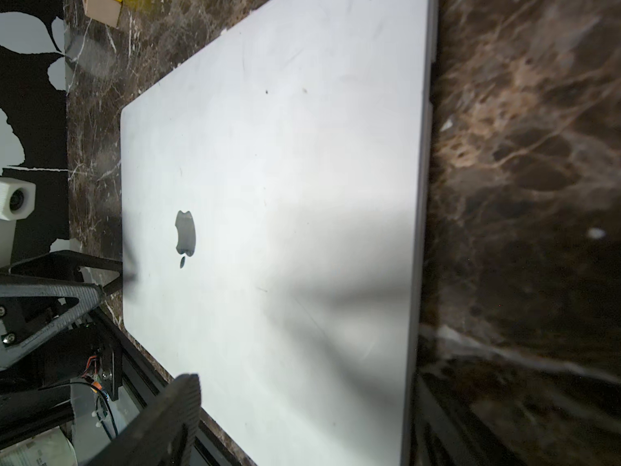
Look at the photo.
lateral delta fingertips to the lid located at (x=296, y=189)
Left 0.4 cm.
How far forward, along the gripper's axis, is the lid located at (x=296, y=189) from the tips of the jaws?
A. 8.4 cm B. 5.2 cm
B. 5.2 cm
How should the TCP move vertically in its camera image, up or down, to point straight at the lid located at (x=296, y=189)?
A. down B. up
B. up
